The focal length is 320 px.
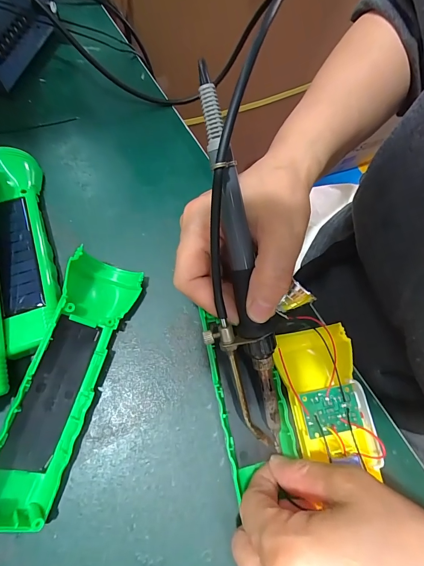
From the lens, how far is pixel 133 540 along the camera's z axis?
19.8 cm

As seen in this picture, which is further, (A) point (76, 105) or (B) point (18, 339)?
(A) point (76, 105)

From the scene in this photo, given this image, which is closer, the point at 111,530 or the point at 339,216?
the point at 111,530

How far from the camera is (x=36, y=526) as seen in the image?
0.603 ft

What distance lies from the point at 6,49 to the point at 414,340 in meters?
0.405

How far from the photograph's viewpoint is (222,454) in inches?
8.51

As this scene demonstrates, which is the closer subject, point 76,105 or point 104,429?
point 104,429

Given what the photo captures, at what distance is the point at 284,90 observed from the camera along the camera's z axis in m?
0.639

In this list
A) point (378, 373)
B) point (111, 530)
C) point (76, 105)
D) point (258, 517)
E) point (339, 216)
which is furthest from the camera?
point (339, 216)

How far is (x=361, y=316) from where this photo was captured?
30.3 centimetres

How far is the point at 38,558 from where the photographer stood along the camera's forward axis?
0.630ft

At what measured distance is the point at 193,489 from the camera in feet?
0.687

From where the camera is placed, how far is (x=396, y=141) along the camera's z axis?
0.234 m

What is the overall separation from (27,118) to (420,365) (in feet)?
1.255

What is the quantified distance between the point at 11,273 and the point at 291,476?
22.5cm

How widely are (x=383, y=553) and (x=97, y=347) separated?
0.185 m

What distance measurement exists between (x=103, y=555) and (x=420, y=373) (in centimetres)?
22.8

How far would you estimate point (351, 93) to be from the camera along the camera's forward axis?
225 millimetres

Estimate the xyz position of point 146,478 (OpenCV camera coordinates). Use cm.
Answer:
(-4.2, 12.5, 21.0)

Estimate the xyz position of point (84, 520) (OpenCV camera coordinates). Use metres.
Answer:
(-0.078, 0.144, 0.199)

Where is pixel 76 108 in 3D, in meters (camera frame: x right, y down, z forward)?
(-0.132, -0.171, 0.301)

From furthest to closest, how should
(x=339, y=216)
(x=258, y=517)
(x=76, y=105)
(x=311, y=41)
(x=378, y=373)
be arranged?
(x=311, y=41) > (x=339, y=216) > (x=76, y=105) > (x=378, y=373) > (x=258, y=517)

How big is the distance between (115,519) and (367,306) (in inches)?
10.21
